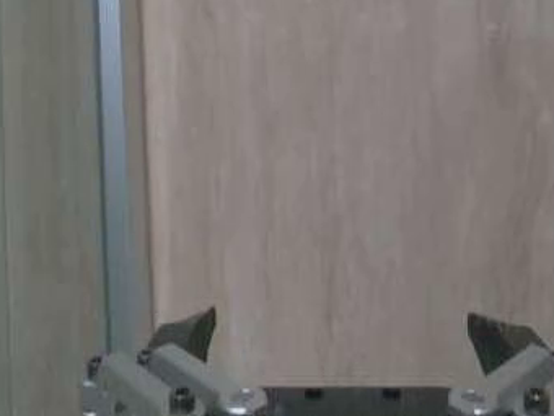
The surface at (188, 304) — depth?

49.9 cm.

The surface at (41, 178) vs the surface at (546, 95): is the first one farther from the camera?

Yes.

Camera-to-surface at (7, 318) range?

About 49.3 cm from the camera.

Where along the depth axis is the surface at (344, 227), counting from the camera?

About 47.2 cm.

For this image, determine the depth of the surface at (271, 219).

Depth: 48.6 cm.

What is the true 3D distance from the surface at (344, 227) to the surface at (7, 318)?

30.8 cm or so.

